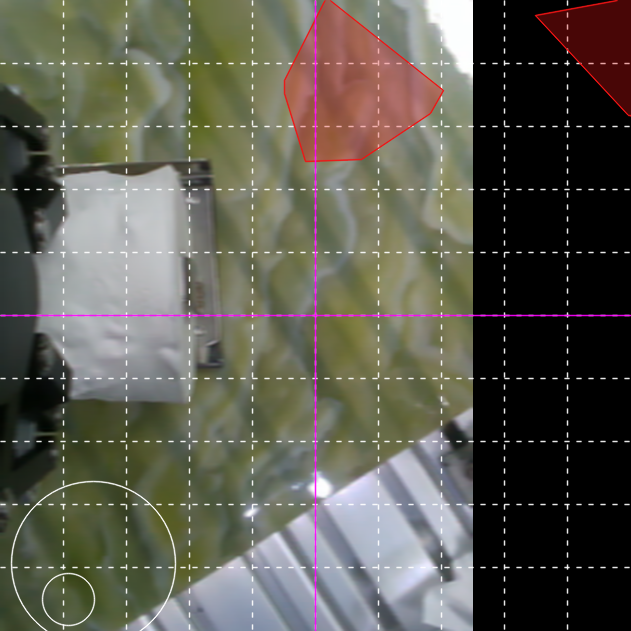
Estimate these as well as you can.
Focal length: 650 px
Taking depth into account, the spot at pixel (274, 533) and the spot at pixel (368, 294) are 0.129 meters apart.
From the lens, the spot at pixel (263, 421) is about 0.329 meters away.
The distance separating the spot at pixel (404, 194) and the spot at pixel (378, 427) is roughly 0.118 meters.
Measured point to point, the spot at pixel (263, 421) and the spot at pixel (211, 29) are 0.197 meters apart.
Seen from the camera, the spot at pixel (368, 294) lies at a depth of 0.327 meters.
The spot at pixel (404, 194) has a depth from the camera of 0.326 meters.
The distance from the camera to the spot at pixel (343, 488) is 0.330 meters.
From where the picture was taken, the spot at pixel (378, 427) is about 0.329 meters away.
